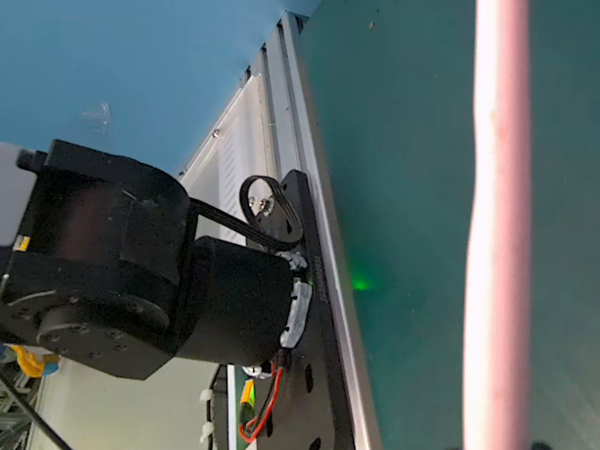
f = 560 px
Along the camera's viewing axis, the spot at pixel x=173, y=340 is 13 inches out.
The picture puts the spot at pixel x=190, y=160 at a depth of 26 inches.
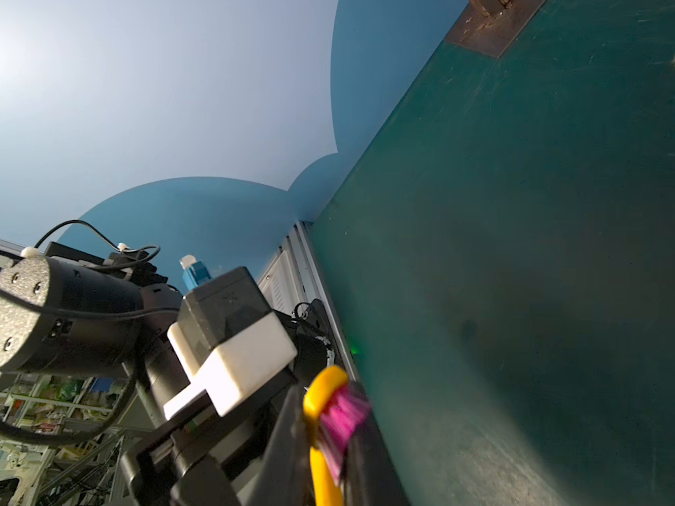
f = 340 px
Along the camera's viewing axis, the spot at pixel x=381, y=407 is 17 inches out.
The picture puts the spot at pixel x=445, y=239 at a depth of 17 inches.
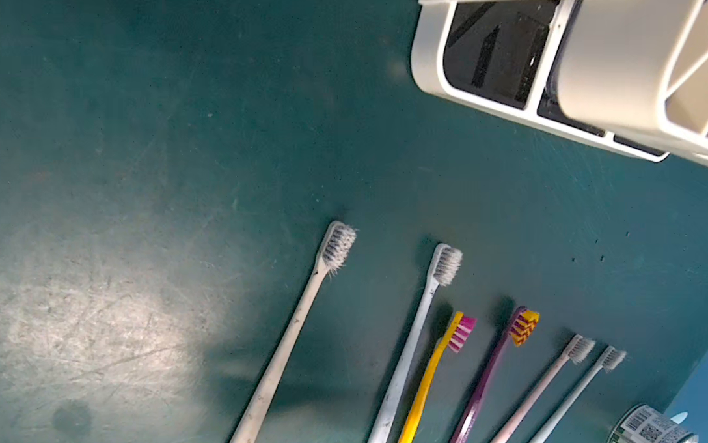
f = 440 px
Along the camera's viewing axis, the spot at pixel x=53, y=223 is 6 inches out.
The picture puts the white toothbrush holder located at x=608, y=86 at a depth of 6 inches.
